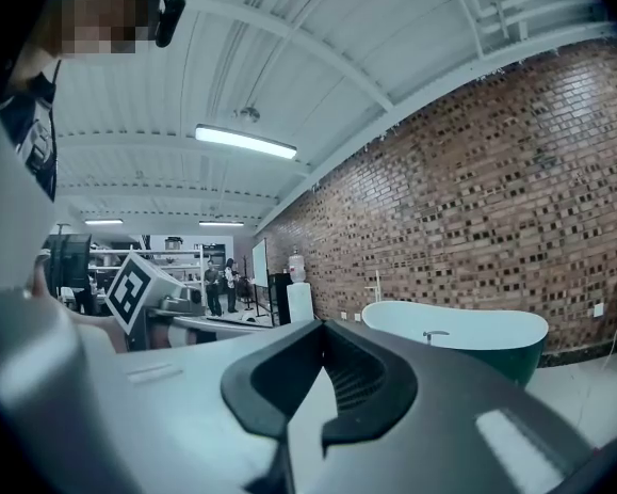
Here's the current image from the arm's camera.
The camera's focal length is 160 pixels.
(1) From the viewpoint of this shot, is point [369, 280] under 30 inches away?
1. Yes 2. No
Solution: 2. No
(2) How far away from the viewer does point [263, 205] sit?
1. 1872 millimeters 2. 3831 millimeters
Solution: 2. 3831 millimeters
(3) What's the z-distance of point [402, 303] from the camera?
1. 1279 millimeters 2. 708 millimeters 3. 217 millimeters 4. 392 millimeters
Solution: 1. 1279 millimeters
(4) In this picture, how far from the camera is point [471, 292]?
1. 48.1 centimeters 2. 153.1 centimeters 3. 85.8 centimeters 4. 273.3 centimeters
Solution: 3. 85.8 centimeters
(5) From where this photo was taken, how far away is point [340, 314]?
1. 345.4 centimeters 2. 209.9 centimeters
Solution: 2. 209.9 centimeters
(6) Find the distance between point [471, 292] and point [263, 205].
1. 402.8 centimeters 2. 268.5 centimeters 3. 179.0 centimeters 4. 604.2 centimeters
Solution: 1. 402.8 centimeters
